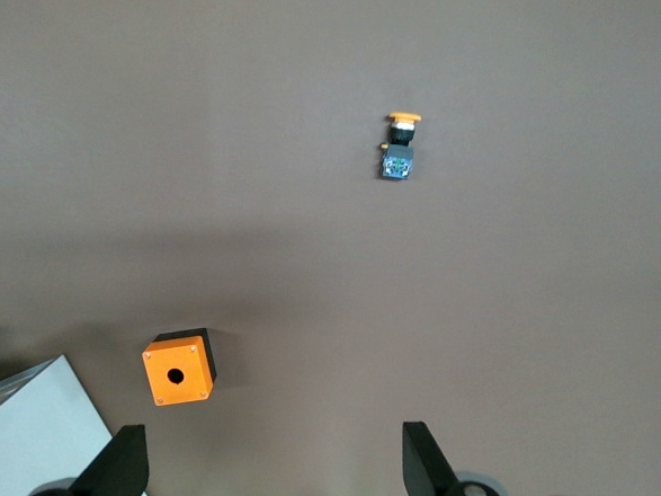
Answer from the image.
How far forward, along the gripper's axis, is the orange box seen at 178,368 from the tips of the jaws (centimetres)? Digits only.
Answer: 38.6
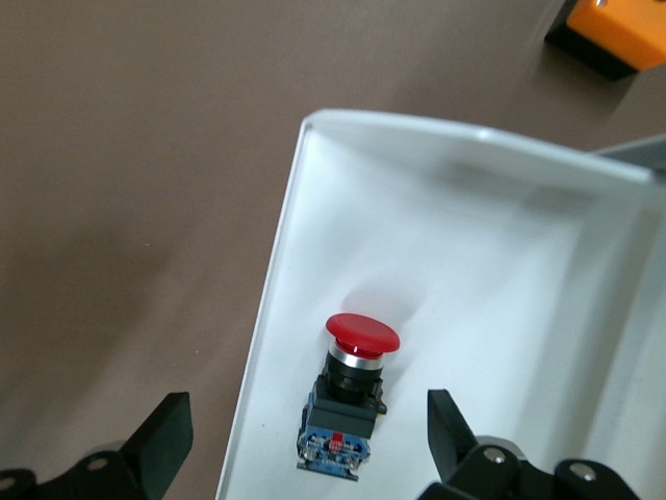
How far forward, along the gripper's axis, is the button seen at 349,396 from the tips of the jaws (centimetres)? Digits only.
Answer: 4.4
